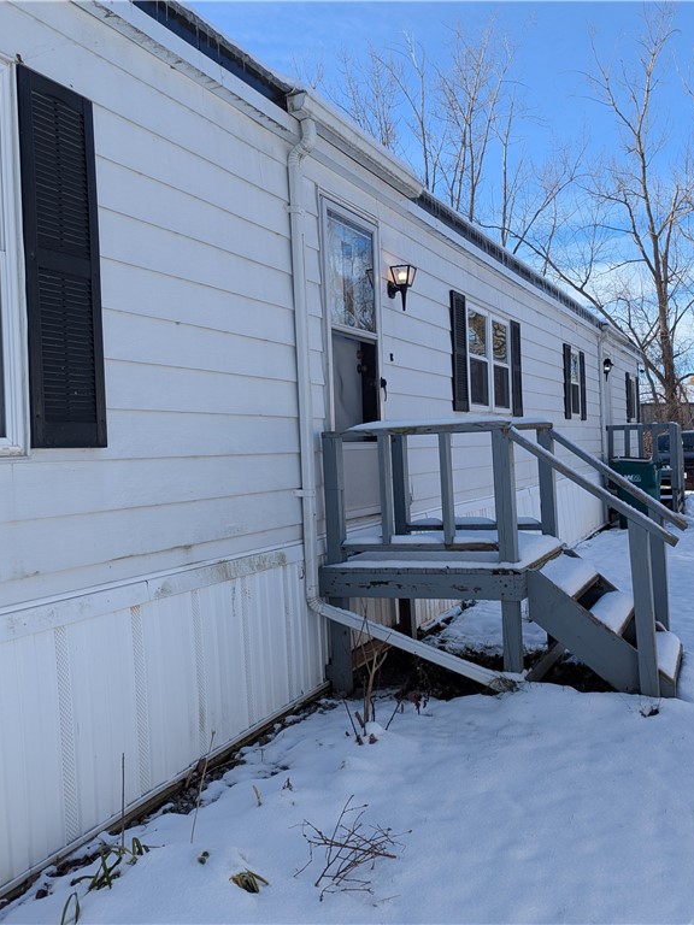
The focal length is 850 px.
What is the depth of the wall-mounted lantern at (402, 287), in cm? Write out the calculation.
Edges: (414, 266), (402, 309)
True size ≈ 32.2 cm
Size in pixels = √((414 − 402)² + (309 − 266)²) = 45 px
Distance from the camera = focal length × true size / size in pixels = 850 × 32.2 / 45 = 608.2 cm
